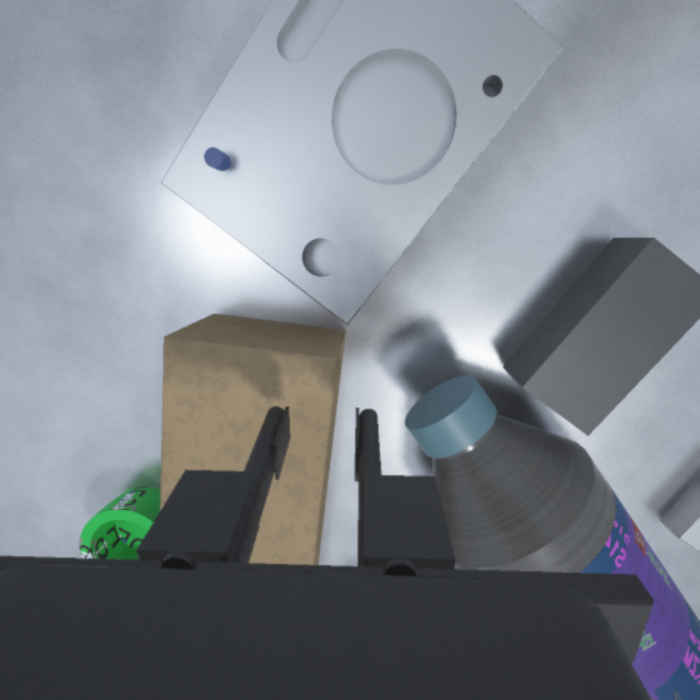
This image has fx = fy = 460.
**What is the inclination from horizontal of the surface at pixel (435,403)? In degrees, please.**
90

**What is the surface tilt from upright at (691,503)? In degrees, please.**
0

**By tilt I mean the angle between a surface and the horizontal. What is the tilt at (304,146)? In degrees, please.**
0

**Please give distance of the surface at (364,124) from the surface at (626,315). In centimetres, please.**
11

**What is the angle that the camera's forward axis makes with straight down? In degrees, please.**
14

